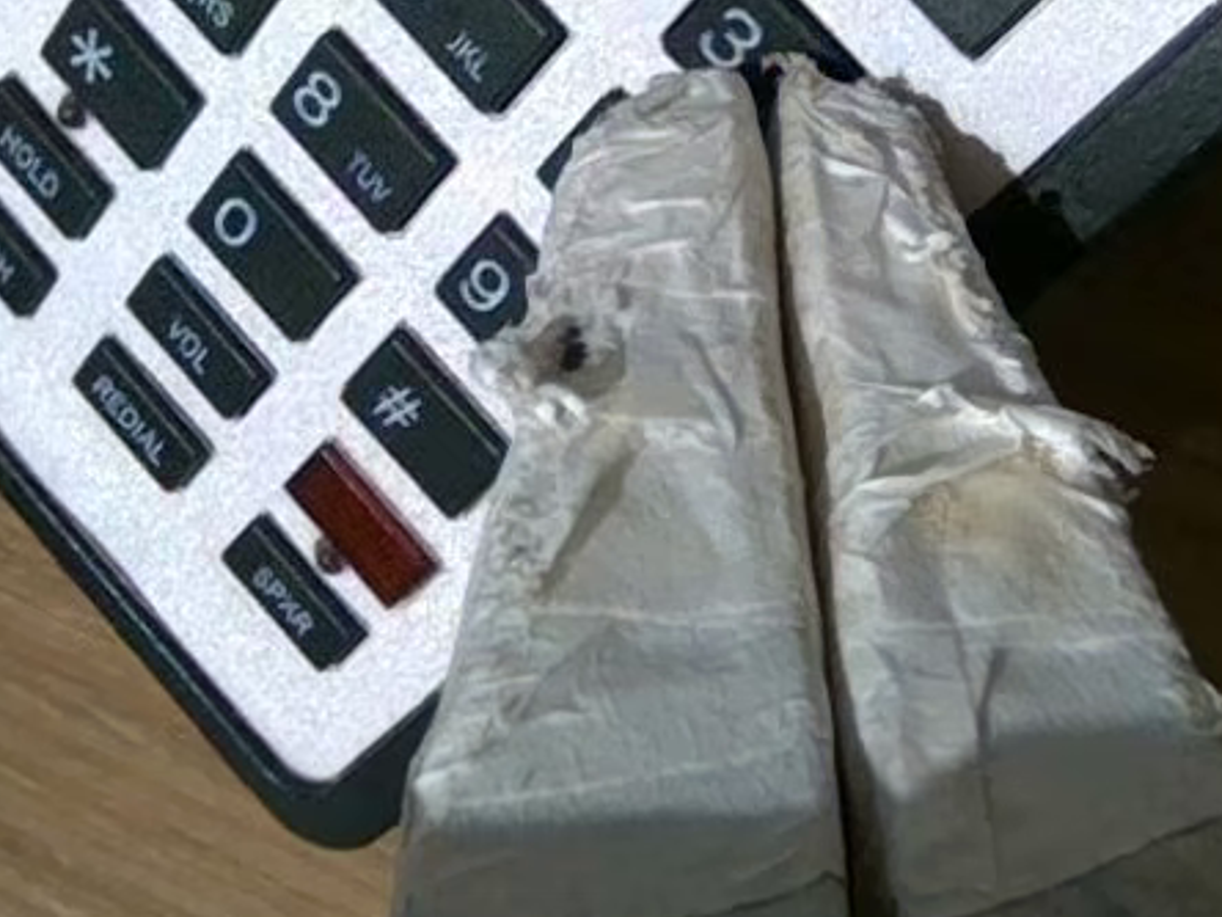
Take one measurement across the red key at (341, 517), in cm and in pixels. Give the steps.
Physical span ≈ 1.4 cm
Edges: (301, 468), (406, 595)
Span in pixels = √((406 - 301)² + (595 - 468)²) = 165 px
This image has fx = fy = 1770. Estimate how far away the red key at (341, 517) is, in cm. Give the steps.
Distance = focal length × physical span / span in pixels = 1770 × 1.4 / 165 = 15.0 cm
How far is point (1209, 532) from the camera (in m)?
0.154
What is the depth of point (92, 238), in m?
0.152
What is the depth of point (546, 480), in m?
0.090
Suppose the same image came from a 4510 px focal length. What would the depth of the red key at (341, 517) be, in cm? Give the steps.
Distance = focal length × physical span / span in pixels = 4510 × 1.4 / 165 = 38.3 cm
